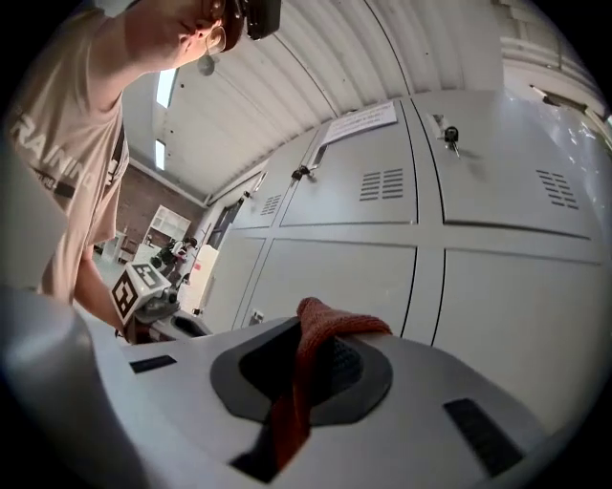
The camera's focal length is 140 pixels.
Taking depth into account, what's the distance between the surface at 401,171 and the surface at 223,235? Roughly is fine. 3429 millimetres
Which is the more distant of the surface at 296,163 and the surface at 217,192? the surface at 217,192
What's the distance to the surface at 240,265 from the camera position? Roughly is fine. 359 millimetres
Please give distance of the surface at 240,265 from the surface at 409,169. Roughly is fine. 416 millimetres
Please estimate how far the surface at 278,136 lies from the surface at 296,163. Roughly is fine. 1758 millimetres
is the surface at 278,136 nearer to camera compared to the surface at 409,169
True or false? false
